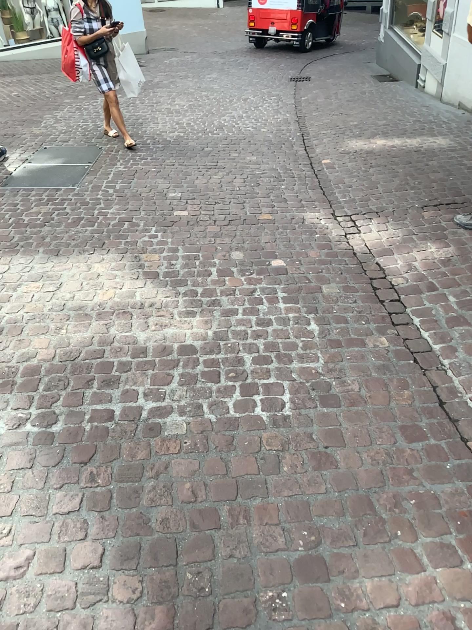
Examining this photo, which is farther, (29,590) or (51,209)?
(51,209)

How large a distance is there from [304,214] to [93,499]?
104 inches

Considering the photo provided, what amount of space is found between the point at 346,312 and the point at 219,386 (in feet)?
2.79

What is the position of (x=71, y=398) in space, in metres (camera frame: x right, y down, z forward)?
(-0.67, 0.37, 2.13)

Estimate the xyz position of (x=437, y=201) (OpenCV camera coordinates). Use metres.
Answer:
(1.49, -0.78, 3.84)

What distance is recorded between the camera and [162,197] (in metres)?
4.12

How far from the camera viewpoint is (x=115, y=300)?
2.79 m

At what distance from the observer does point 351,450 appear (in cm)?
189

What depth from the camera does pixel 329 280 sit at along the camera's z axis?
2.96 meters

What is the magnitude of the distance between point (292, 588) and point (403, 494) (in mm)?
505

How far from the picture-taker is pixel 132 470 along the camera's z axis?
5.98ft

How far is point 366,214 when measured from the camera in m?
3.76

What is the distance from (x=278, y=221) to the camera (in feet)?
12.1

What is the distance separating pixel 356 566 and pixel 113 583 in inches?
27.4

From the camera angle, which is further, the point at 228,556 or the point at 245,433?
the point at 245,433

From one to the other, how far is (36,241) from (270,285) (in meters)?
1.61

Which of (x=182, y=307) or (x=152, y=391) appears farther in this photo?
(x=182, y=307)

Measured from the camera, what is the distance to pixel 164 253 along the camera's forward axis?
10.7 feet

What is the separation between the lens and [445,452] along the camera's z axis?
6.17 feet

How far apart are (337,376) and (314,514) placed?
708mm

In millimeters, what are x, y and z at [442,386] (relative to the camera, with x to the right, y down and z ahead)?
(868, 326, 2189)

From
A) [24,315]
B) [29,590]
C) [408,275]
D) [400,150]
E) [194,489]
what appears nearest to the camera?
[29,590]

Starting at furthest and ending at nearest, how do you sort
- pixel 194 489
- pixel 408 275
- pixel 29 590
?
pixel 408 275 → pixel 194 489 → pixel 29 590
